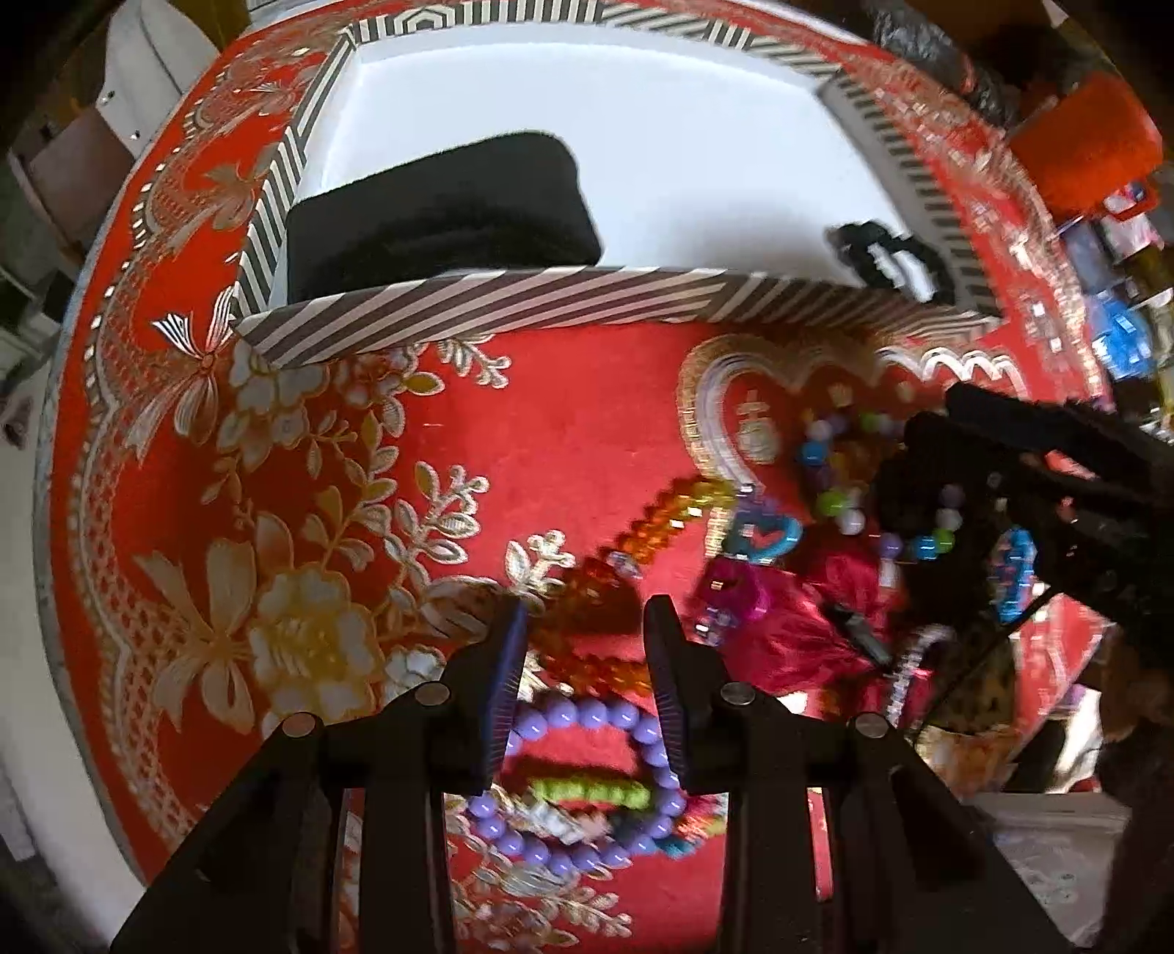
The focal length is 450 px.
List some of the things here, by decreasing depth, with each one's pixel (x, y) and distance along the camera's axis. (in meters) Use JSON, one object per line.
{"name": "multicolored bead bracelet", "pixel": [841, 504], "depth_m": 0.139}
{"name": "multicolored bead bracelet", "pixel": [949, 518], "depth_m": 0.132}
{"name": "black fabric pouch", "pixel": [515, 200], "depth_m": 0.115}

